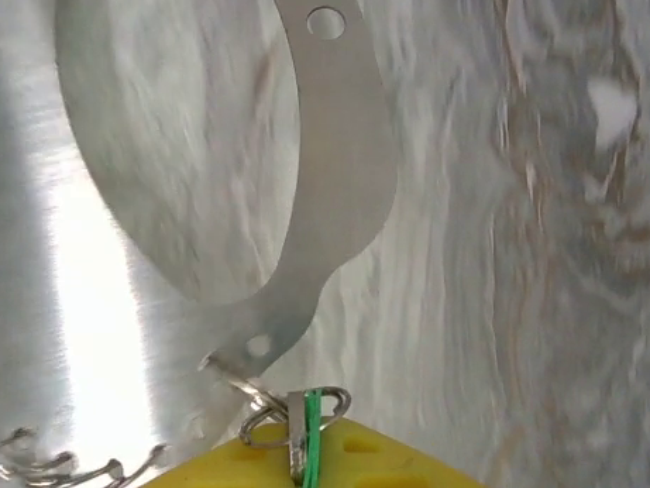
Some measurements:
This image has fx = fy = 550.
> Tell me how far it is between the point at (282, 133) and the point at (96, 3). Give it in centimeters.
Roughly 6.1 centimeters.
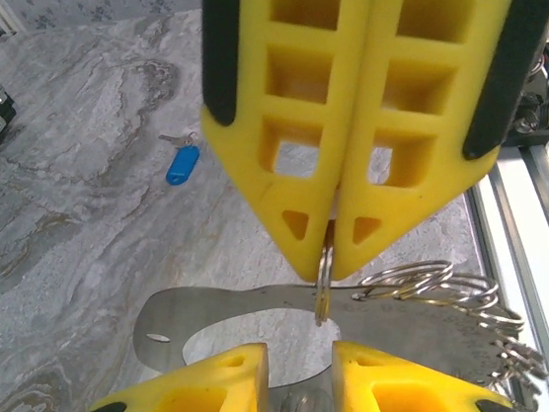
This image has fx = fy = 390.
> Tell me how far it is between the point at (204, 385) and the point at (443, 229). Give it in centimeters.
Roughly 24.3 centimeters.
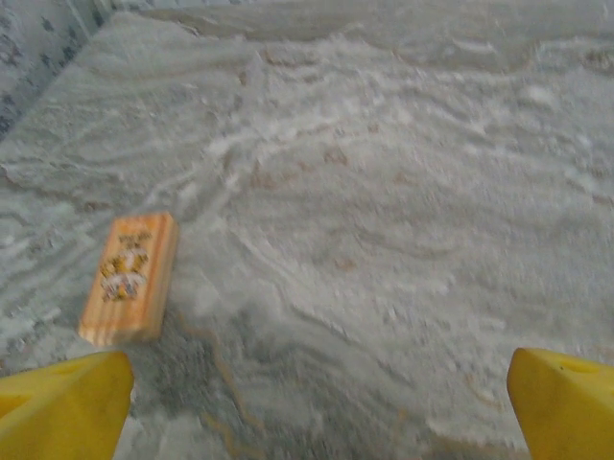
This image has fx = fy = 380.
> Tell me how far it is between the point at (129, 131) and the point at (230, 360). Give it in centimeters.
Roughly 18.2 centimeters.
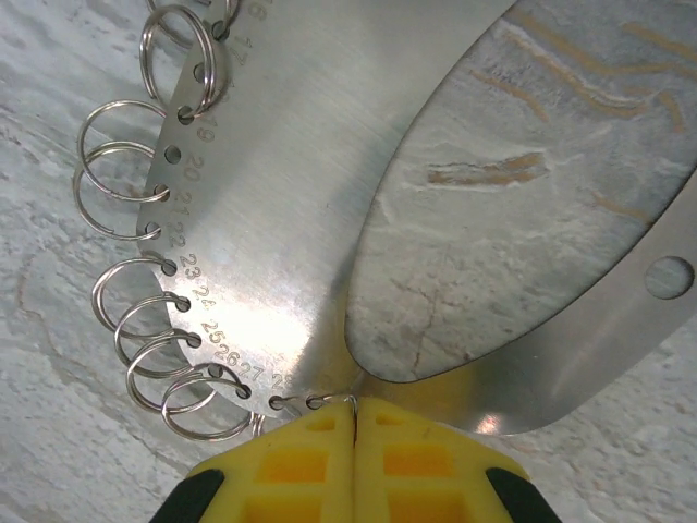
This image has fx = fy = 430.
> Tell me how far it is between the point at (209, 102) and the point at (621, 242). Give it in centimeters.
Roughly 9.5 centimeters.
